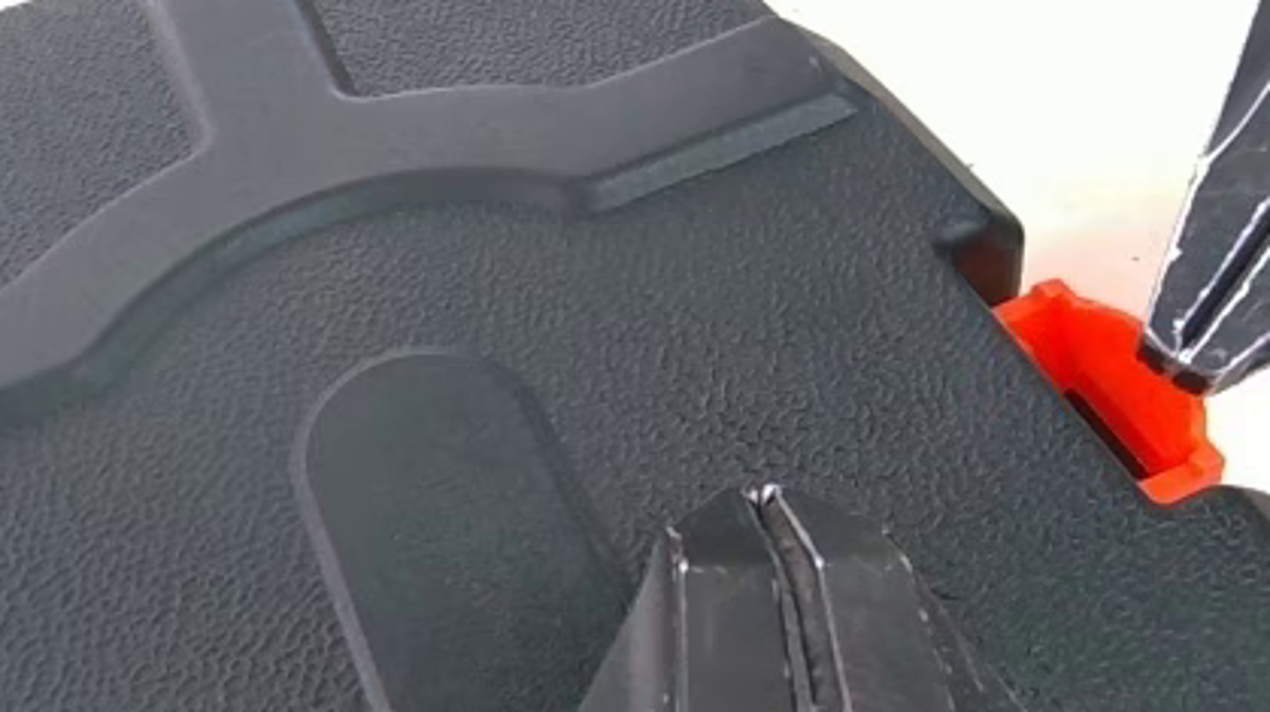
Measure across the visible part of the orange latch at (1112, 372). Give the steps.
Physical span ≈ 2.7 cm
Endpoints: (1037, 284), (1210, 487)
Apparent span = √((1210 - 1037)² + (487 - 284)²) = 267 px
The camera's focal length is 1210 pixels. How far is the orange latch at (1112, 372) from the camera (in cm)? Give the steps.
Distance = focal length · physical span / apparent span = 1210 · 2.7 / 267 = 12.2 cm
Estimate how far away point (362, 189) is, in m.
0.135
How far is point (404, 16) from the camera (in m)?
0.159
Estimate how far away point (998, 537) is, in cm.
11.1
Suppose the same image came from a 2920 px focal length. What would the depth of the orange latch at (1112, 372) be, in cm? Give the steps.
Distance = focal length · physical span / apparent span = 2920 · 2.7 / 267 = 29.5 cm
